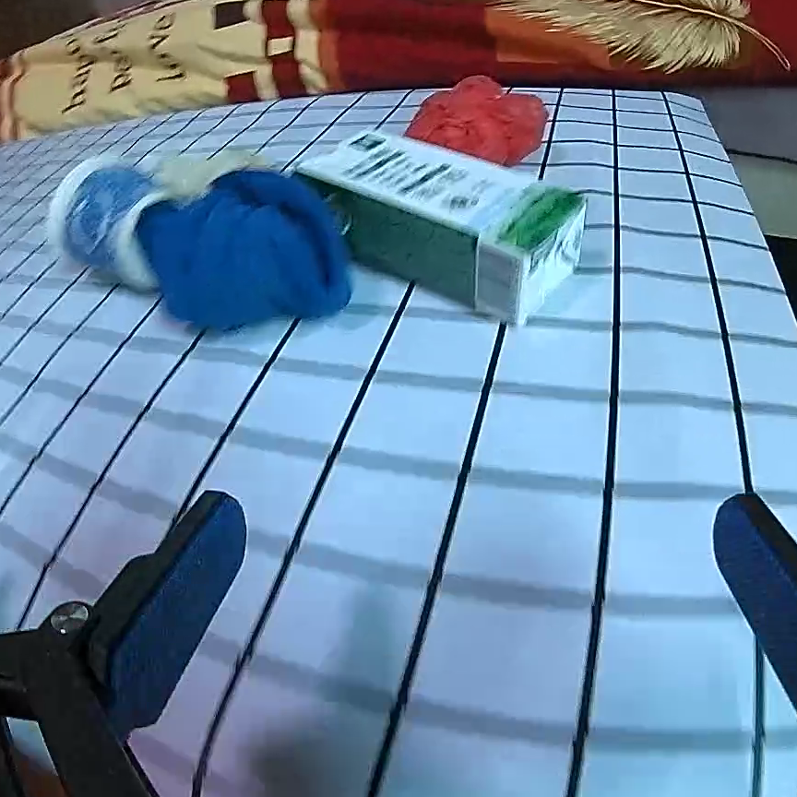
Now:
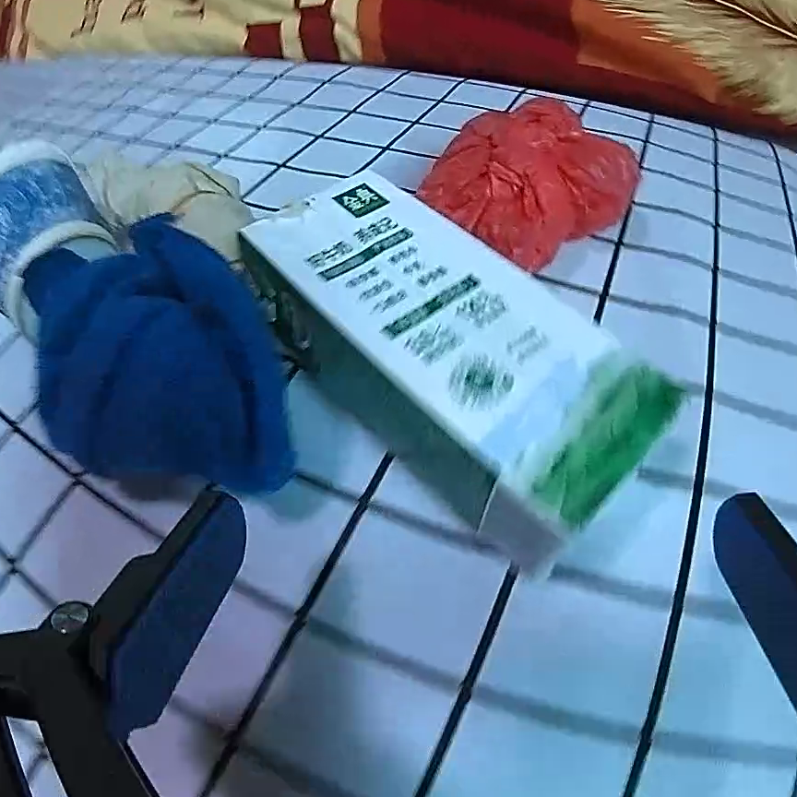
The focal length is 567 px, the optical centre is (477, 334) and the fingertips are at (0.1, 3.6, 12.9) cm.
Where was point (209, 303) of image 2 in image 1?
[283, 202]
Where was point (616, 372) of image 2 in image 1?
[539, 191]
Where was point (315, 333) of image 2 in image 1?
[352, 218]
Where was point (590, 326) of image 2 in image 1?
[519, 174]
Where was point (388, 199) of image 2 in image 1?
[384, 140]
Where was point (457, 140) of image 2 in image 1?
[418, 114]
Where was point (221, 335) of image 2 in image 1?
[297, 218]
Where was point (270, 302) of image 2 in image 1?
[323, 201]
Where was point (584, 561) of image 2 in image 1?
[548, 311]
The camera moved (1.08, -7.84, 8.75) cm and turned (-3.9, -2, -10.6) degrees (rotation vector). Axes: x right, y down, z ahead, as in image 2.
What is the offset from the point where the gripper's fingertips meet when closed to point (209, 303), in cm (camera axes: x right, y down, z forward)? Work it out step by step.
In image 1: (283, 202)
Lens distortion: too large to triangulate
Depth by eye ≈ 14.0 cm
Right of the camera ≈ -7.2 cm
Down from the camera ≈ -0.8 cm
From the fingertips = (right, down, depth) - fingertips = (-7.2, -0.8, 14.0) - (0.1, 3.6, 12.9) = (-7.3, -4.4, 1.1) cm
Between the fingers? no
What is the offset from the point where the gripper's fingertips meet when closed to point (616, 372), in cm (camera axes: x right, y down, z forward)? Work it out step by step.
In image 1: (539, 191)
Lens distortion: small
Without the rotation = (539, 191) rotated by (3.9, 2, 10.6) degrees = (590, 165)
Parallax in y = 165 - 372 = -207 px
Pixels from centre = 165 - 334 = -169 px
Depth = (focal length × move down - pixels from centre × move ahead) / parallax = (567 × (-7.84) - (-169) × 8.75) / (-207) = (-4445.28 - (-1478.75)) / (-207) = -2966.53 / (-207) = 14.3 cm
Right of the camera = (x - centre x) × depth / focal length = (616 - 477) × 14.3 / 567 = 3.5 cm
Down from the camera = (y - centre y) × depth / focal length = (372 - 334) × 14.3 / 567 = 1.0 cm
From the fingertips = (right, down, depth) - fingertips = (3.5, 1.0, 14.3) - (0.1, 3.6, 12.9) = (3.4, -2.6, 1.4) cm
Between the fingers? no
